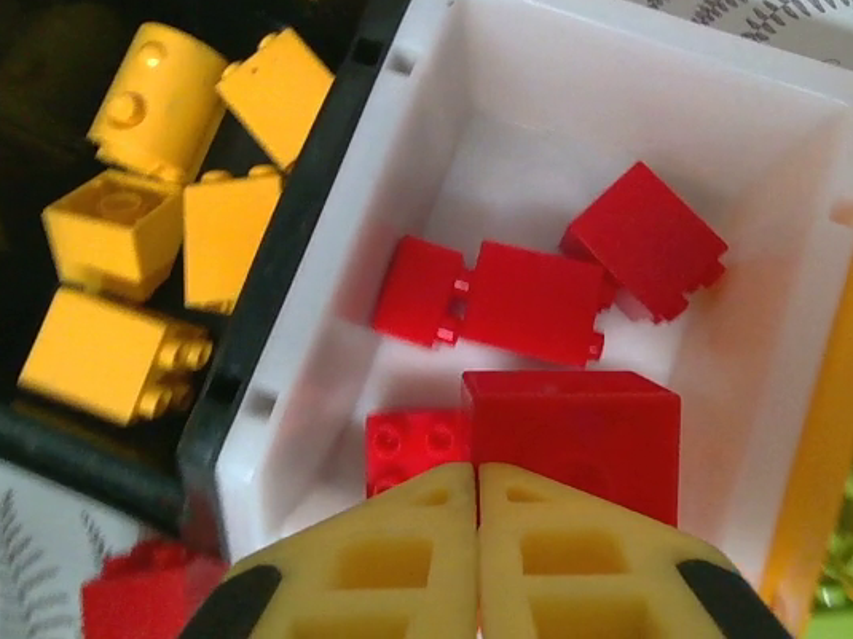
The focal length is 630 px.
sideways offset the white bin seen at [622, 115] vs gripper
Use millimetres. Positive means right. 46
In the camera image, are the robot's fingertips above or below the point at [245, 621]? above
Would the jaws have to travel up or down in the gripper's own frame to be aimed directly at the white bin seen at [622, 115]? up
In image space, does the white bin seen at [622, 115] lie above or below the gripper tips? above
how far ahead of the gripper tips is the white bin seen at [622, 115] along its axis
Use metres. 0.118
